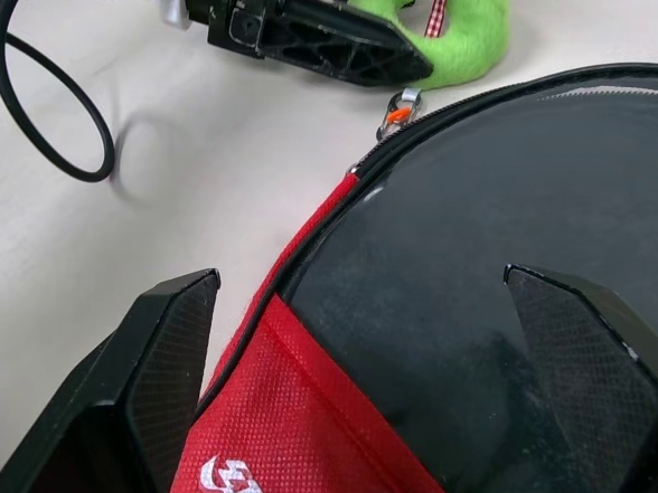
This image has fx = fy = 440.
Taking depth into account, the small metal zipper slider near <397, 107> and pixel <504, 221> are 8.1 cm apart.
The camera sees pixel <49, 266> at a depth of 21.6 cm.
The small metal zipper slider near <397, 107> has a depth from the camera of 20.2 cm.
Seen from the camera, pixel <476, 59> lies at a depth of 19.8 cm.
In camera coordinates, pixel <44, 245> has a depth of 22.4 cm.
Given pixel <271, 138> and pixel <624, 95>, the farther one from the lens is pixel <271, 138>.
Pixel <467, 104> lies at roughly 17.1 cm from the camera.
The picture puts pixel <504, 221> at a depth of 14.9 cm.
